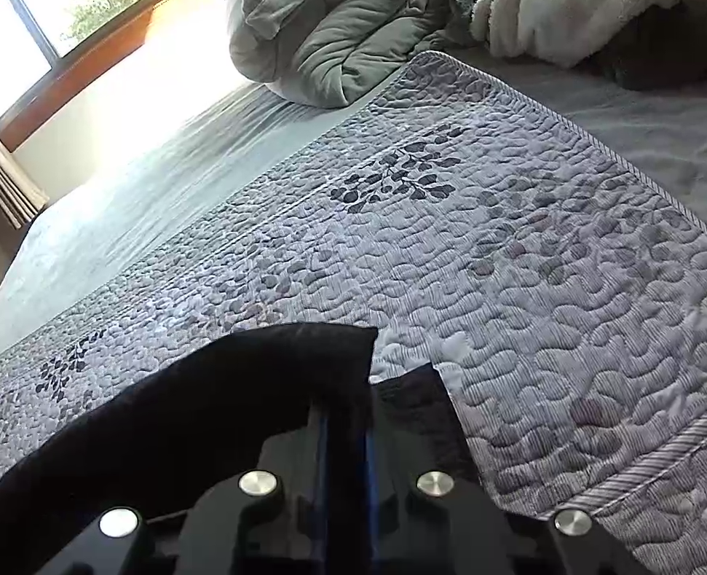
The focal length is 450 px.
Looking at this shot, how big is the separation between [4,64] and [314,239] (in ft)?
7.515

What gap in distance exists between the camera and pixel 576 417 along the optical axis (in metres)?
0.249

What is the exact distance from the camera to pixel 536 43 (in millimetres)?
528

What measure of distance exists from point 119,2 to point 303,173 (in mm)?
1825

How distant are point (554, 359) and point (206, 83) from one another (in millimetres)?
2006

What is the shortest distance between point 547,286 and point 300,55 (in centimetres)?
71.3

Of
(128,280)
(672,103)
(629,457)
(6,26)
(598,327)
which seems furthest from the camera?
(6,26)

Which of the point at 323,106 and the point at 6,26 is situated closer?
the point at 323,106

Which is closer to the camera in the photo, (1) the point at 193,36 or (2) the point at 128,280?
(2) the point at 128,280

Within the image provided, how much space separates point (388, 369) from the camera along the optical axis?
1.101ft

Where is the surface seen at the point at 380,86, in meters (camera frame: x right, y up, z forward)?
(0.052, 0.380, 0.783)

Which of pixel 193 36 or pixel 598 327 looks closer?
pixel 598 327

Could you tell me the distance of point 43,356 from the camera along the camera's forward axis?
687 mm

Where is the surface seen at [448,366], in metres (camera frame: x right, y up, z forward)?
(0.069, -0.057, 0.314)

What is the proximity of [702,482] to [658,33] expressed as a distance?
52.0 centimetres

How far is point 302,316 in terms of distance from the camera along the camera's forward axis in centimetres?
42.7

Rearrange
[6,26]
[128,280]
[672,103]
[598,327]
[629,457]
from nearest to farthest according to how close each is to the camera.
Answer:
1. [629,457]
2. [598,327]
3. [672,103]
4. [128,280]
5. [6,26]

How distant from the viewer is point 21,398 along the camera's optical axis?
0.608m

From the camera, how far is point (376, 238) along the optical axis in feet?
1.515

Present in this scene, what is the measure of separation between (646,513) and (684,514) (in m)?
0.024

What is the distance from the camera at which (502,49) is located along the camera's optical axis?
0.600 meters

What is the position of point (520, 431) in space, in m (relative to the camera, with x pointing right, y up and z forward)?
(0.107, -0.092, 0.261)

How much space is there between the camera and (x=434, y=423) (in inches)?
10.96
